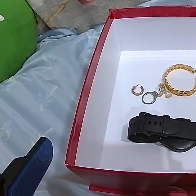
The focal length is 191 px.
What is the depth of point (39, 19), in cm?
41.8
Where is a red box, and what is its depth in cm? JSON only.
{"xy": [88, 78], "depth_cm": 19.9}
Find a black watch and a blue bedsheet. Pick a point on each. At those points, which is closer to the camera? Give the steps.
Black watch: pixel (164, 130), depth ≈ 22.5 cm
Blue bedsheet: pixel (1, 128), depth ≈ 26.9 cm
Compare the depths: 22.5 < 26.9
Closer: black watch
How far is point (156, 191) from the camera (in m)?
0.175
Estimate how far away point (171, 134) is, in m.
0.221
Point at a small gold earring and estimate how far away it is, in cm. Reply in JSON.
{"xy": [137, 90], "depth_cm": 29.6}
